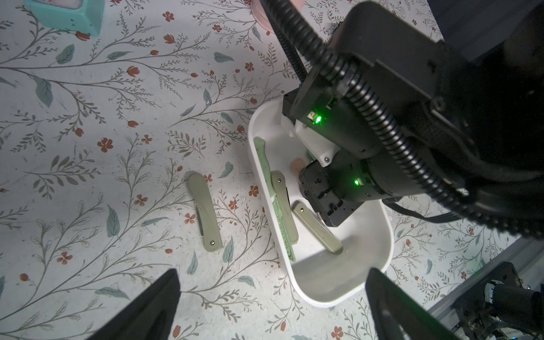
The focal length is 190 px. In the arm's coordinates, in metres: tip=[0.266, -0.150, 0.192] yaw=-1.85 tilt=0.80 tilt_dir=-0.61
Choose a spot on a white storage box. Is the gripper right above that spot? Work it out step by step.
White storage box: at (327, 276)
Going straight down, the gripper lands at: (230, 245)
Gap right in the image ≈ 0.135 m
Gap up in the image ≈ -0.041 m
Image right, in the arm's axes = (cos(yaw), sin(yaw)) = (cos(-1.85), sin(-1.85)) = (-0.276, -0.961)
Image up, in the arm's axes = (-sin(yaw), cos(yaw)) = (0.961, -0.276)
Move = gap right × image right + gap up × image up = 0.135 × (-0.276, -0.961) + (-0.041) × (0.961, -0.276) = (-0.077, -0.118) m
Goal = tip + move = (0.266, -0.150) + (-0.077, -0.118) = (0.189, -0.268) m
Length of the move = √((-0.077)² + (-0.118)²) = 0.141 m
Lined up (within 0.02 m)? 0.141 ≥ 0.02, so no
